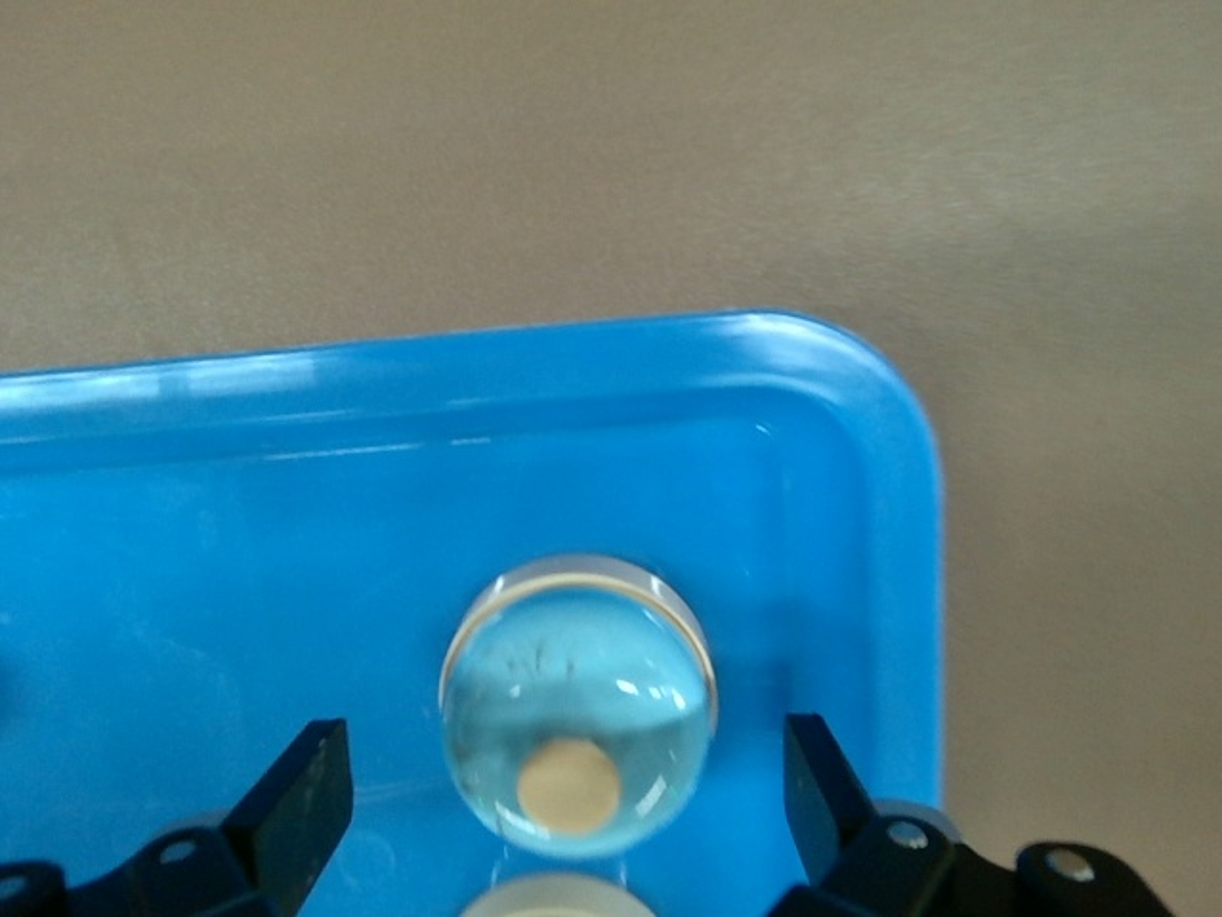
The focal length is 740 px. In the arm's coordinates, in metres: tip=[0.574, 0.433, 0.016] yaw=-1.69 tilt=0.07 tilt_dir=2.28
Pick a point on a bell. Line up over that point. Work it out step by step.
Bell: pixel (579, 703)
Going straight down, the gripper lands at: (566, 730)
Offset right in the picture: about 0.004 m
Offset up in the picture: about 0.015 m
Picture right, in the arm's axes = (cos(yaw), sin(yaw)) = (cos(-1.69), sin(-1.69)) = (-0.119, -0.993)
Picture up, in the arm's axes = (-sin(yaw), cos(yaw)) = (0.993, -0.119)
Move = offset right * picture right + offset up * picture up = 0.004 * (-0.119, -0.993) + 0.015 * (0.993, -0.119) = (0.014, -0.006) m
Goal = tip + move = (0.574, 0.433) + (0.014, -0.006) = (0.588, 0.427) m
Distance to move = sqrt(0.014^2 + (-0.006)^2) = 0.015 m
Lined up already (within 0.02 m)? 0.015 < 0.02, so yes
